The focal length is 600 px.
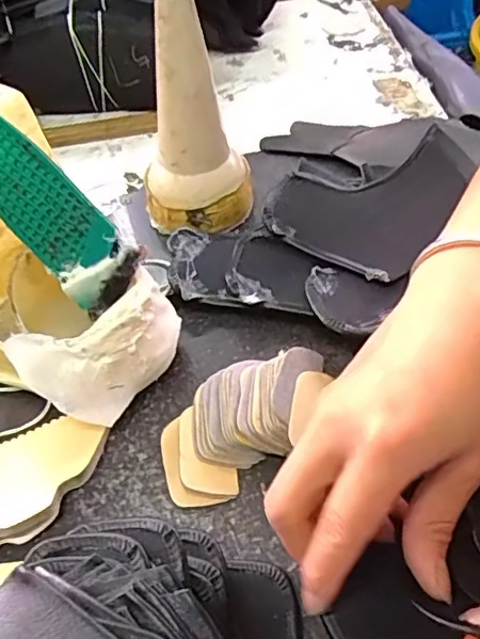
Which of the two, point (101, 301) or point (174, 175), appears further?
point (174, 175)

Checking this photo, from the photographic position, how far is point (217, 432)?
0.959 feet

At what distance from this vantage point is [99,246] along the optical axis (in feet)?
0.99

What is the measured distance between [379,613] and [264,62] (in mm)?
514

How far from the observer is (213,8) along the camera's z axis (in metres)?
0.57

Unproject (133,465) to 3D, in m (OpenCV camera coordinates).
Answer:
(-0.054, 0.075, 0.298)

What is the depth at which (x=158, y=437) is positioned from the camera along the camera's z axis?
307mm

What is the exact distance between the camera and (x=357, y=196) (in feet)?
1.24

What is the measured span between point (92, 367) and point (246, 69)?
0.40 metres

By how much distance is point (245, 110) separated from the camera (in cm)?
55.7

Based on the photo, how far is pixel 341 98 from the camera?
0.55 meters

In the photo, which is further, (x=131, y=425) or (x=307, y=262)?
(x=307, y=262)

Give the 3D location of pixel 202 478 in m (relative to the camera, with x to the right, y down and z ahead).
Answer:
(-0.018, 0.078, 0.283)

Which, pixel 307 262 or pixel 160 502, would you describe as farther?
pixel 307 262

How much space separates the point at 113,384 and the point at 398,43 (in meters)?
0.47

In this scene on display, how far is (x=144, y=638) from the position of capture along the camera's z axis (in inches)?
6.35

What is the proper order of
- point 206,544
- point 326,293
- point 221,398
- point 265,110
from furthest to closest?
point 265,110 → point 326,293 → point 221,398 → point 206,544

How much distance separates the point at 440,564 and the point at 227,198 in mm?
260

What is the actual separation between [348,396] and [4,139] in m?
0.20

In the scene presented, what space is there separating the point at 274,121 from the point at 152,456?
36.0cm

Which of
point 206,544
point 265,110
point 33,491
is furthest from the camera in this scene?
point 265,110

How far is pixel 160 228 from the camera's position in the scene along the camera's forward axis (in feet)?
1.37

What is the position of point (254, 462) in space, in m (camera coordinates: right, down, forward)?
(0.007, 0.072, 0.292)
